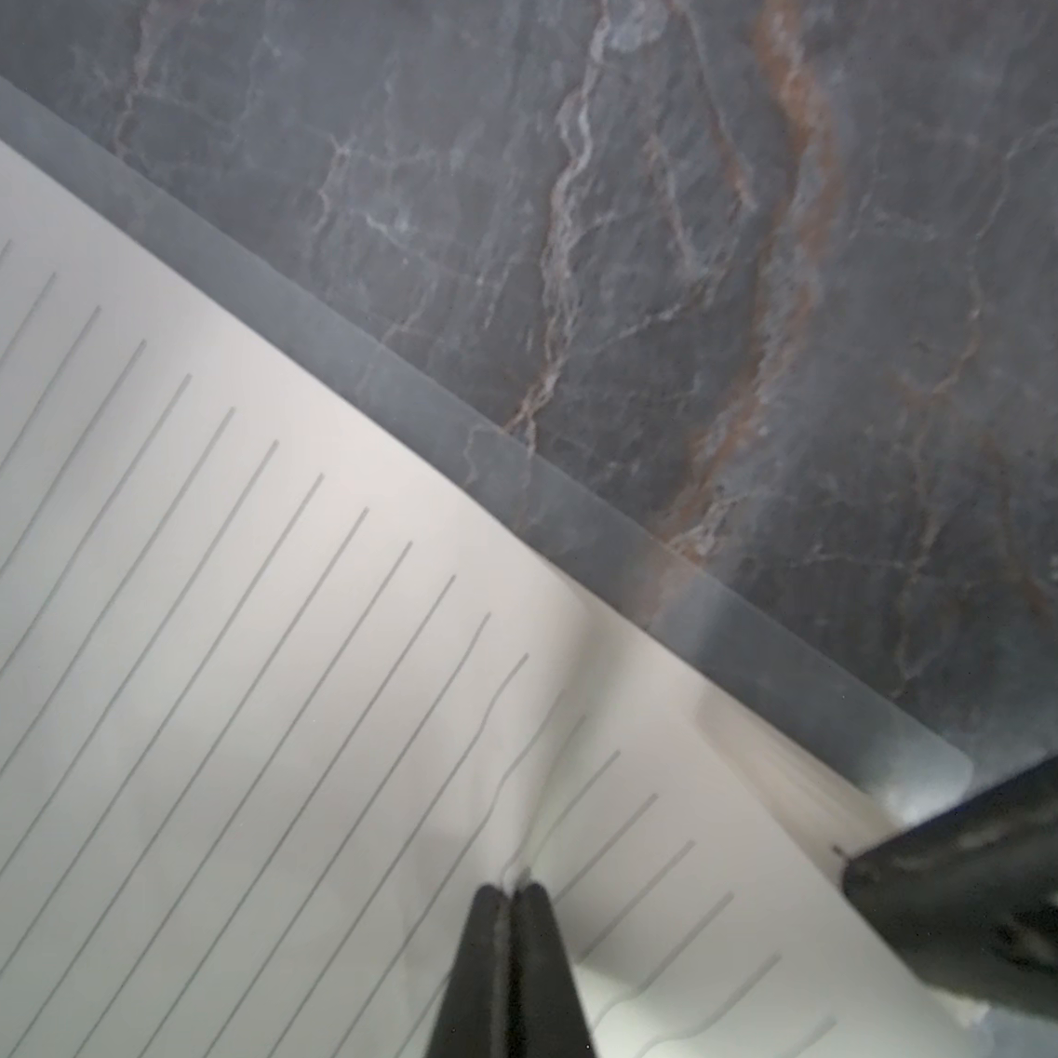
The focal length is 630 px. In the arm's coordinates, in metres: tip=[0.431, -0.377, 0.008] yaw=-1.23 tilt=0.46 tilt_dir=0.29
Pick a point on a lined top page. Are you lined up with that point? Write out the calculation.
Lined top page: at (110, 617)
Spot straight below the gripper: (512, 892)
Offset right in the picture: about -0.063 m
Offset up in the picture: about 0.041 m
Picture right, in the arm's axes = (cos(yaw), sin(yaw)) = (cos(-1.23), sin(-1.23)) = (0.334, -0.942)
Picture up, in the arm's axes = (-sin(yaw), cos(yaw)) = (0.942, 0.334)
Move = offset right * picture right + offset up * picture up = -0.063 * (0.334, -0.942) + 0.041 * (0.942, 0.334) = (0.018, 0.073) m
New position = tip + move = (0.431, -0.377) + (0.018, 0.073) = (0.449, -0.304) m
Length of the move = sqrt(0.018^2 + 0.073^2) = 0.075 m
Lined up (within 0.02 m)? 0.075 >= 0.02, so no
